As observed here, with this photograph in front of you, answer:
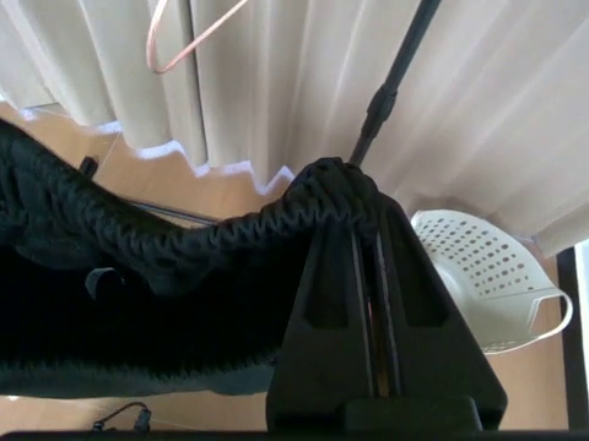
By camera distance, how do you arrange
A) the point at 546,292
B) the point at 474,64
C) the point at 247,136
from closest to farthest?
the point at 474,64 < the point at 546,292 < the point at 247,136

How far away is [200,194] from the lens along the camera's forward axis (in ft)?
4.47

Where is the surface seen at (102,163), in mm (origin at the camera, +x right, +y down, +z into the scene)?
(-619, -186, 1367)

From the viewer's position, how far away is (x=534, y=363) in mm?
1247

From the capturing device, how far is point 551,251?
134.4cm

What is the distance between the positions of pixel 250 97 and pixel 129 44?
1.016 feet

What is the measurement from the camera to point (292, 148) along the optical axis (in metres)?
1.25

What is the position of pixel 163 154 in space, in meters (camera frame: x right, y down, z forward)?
(-0.437, -0.223, 1.412)

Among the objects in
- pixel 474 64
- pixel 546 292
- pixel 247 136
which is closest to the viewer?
pixel 474 64

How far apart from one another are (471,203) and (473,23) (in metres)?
0.68

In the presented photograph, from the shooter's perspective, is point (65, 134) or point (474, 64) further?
point (65, 134)

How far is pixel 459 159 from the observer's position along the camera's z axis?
104.6 cm

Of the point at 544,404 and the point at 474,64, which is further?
the point at 544,404

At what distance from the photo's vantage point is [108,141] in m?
1.40

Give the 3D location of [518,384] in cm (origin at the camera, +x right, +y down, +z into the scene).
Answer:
(72.1, 52.7, 121.2)

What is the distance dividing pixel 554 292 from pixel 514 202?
0.32 metres

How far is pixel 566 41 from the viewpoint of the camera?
0.68 m

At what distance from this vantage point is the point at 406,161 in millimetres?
1116

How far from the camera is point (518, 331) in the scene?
3.327 feet

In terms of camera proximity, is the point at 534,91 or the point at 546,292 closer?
the point at 534,91

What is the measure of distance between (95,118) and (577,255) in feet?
5.55

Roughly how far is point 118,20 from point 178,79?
0.17 metres

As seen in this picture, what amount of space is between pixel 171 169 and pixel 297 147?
1.485 feet
